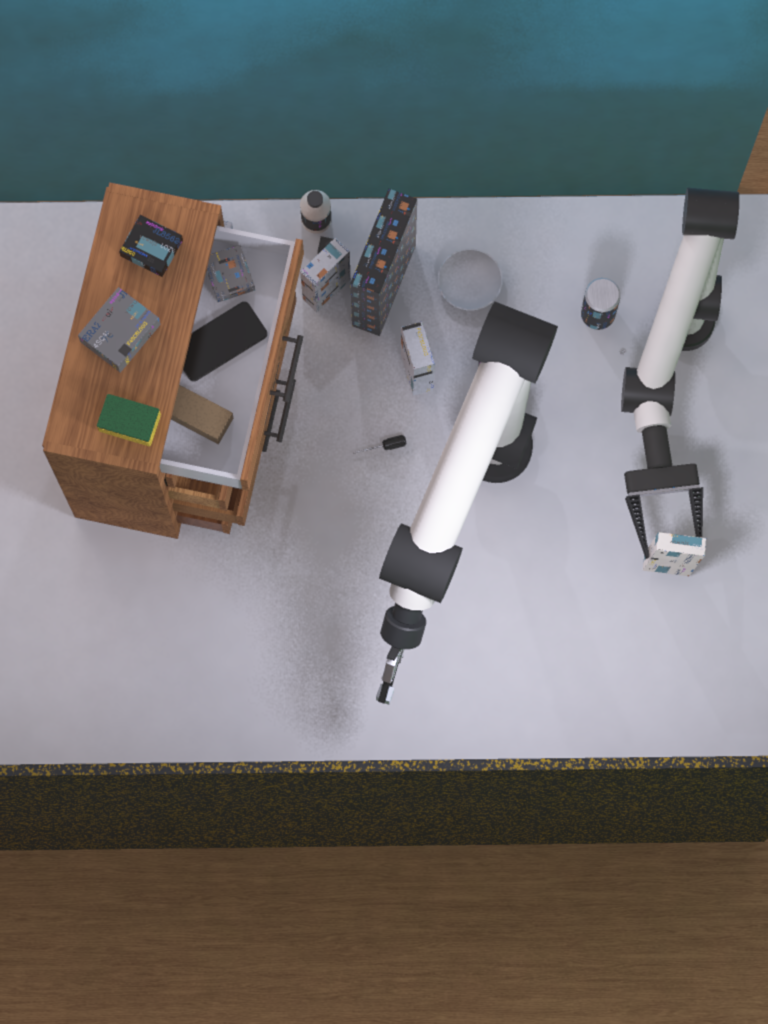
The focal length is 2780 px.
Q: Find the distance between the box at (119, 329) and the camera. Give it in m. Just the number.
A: 4.69
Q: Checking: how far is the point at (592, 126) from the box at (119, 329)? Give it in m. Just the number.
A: 1.58
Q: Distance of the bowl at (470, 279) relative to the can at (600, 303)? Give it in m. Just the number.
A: 0.28
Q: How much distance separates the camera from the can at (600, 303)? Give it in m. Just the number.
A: 5.13
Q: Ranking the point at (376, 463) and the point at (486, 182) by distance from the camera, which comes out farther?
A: point at (486, 182)
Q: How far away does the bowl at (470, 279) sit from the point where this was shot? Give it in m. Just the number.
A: 5.27
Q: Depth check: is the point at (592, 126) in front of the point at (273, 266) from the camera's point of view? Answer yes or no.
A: No.
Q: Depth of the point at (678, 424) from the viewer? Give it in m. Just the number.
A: 5.21
